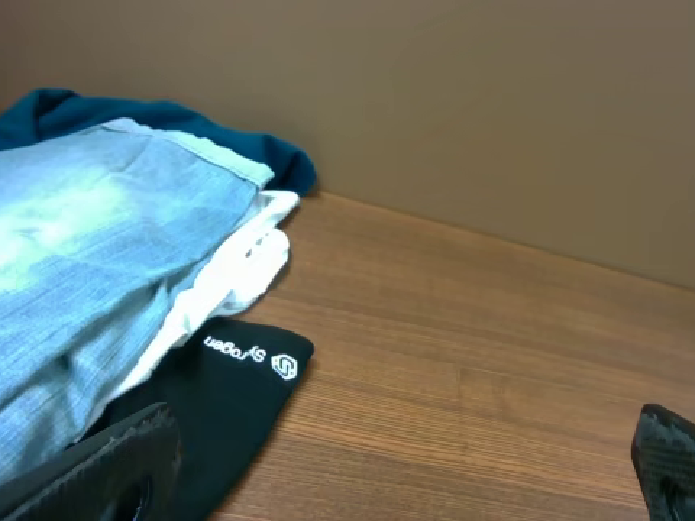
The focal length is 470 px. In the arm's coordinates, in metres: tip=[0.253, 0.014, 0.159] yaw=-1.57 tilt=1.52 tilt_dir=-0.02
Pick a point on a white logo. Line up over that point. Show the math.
White logo: at (283, 362)
Going straight down, the gripper lands: below the image
Gap right in the image ≈ -0.044 m
Gap up in the image ≈ 0.175 m
Image right, in the arm's axes = (cos(yaw), sin(yaw)) = (cos(-1.57), sin(-1.57)) = (0.001, -1.000)
Image up, in the arm's axes = (-sin(yaw), cos(yaw)) = (1.000, 0.001)
Move = gap right × image right + gap up × image up = -0.044 × (0.001, -1.000) + 0.175 × (1.000, 0.001) = (0.175, 0.044) m
Goal = tip + move = (0.253, 0.014) + (0.175, 0.044) = (0.428, 0.058) m
Length of the move = √(0.175² + 0.044²) = 0.180 m
Lined up to begin with (within 0.02 m)? 0.180 ≥ 0.02, so no
